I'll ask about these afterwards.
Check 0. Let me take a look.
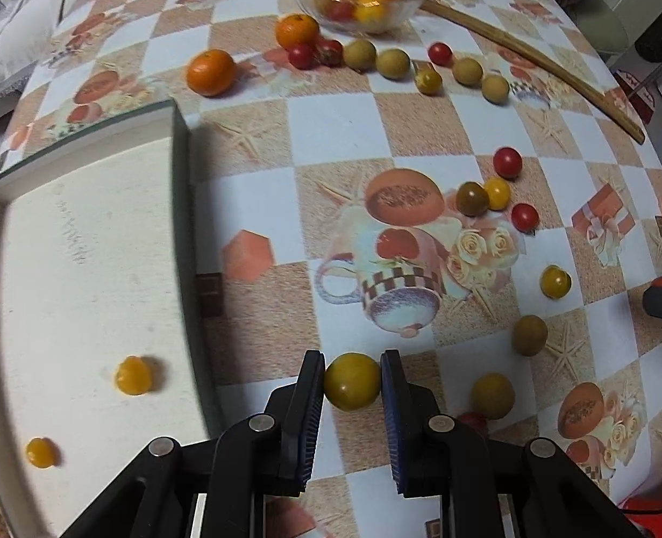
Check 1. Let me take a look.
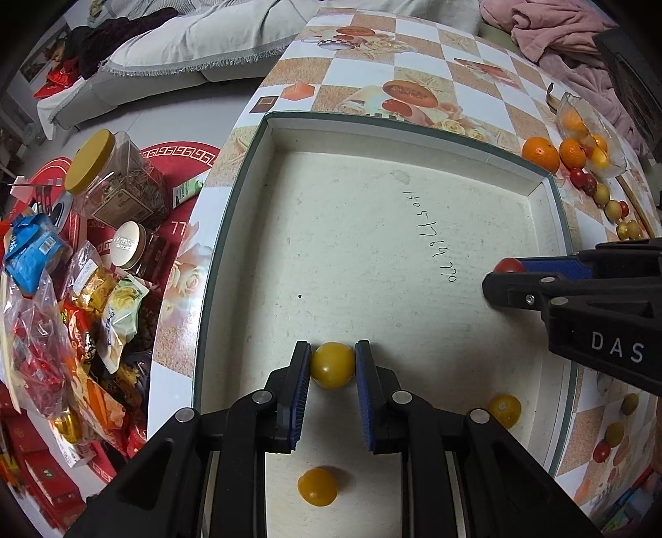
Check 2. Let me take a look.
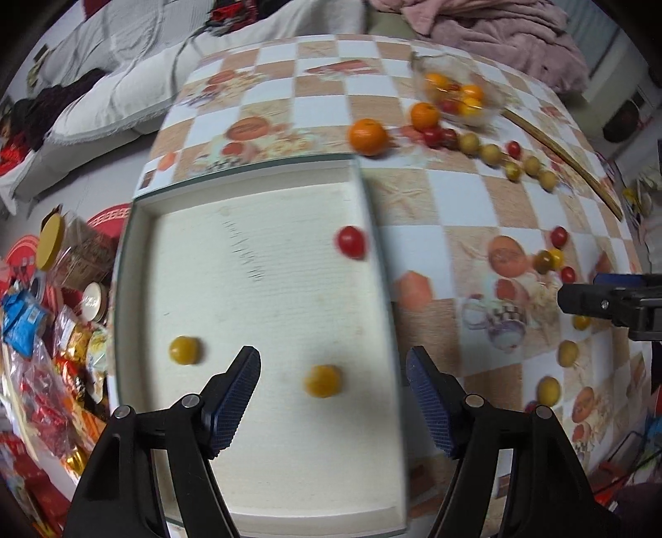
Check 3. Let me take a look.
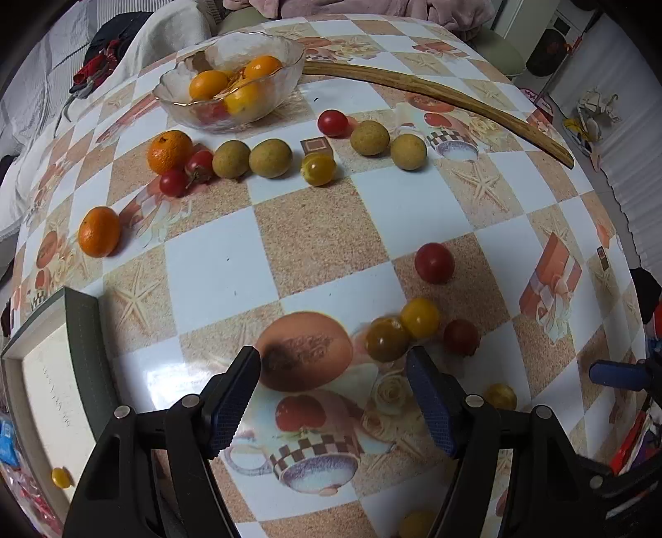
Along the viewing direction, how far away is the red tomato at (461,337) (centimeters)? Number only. 11.9
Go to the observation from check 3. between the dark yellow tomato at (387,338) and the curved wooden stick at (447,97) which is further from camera curved wooden stick
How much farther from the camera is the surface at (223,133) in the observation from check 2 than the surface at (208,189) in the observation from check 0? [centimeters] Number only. 3.7
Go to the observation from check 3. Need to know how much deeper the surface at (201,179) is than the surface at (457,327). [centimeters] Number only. 2.4
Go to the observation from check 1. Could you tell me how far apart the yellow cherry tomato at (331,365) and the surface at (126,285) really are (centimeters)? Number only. 33.0
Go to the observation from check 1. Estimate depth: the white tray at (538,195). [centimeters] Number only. 14.3
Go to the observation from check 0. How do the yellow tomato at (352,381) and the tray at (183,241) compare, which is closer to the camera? yellow tomato
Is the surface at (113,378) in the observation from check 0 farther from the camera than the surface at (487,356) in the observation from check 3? Yes
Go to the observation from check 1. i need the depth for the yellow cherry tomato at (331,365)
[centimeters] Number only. 11.0
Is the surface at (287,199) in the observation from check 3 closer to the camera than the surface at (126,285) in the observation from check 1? Yes
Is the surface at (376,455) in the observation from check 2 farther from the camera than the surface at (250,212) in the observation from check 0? No
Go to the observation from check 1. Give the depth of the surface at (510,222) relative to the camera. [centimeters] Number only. 14.9
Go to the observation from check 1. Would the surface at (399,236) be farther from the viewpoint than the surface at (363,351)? Yes
